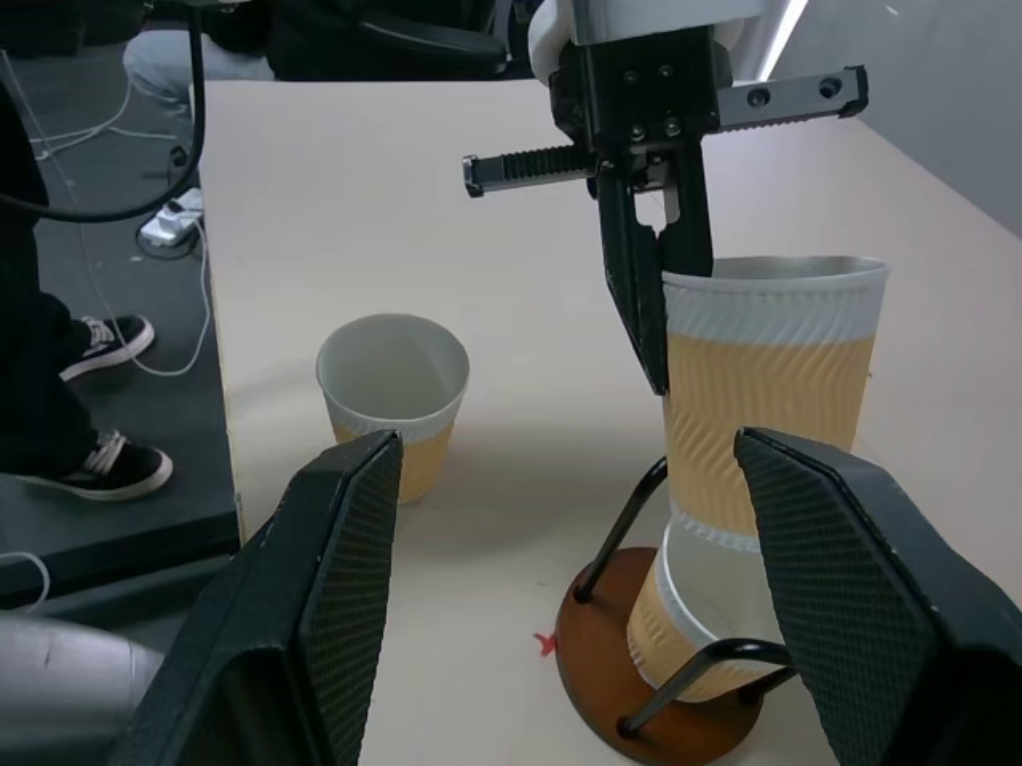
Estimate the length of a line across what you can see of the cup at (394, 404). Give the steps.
Physical span ≈ 6.5 cm
Edge pixels: (320, 382), (452, 422)
Apparent span = √((452 - 320)² + (422 - 382)²) = 138 px
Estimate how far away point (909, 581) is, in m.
0.06
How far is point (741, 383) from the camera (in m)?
0.18
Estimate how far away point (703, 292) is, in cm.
18.0
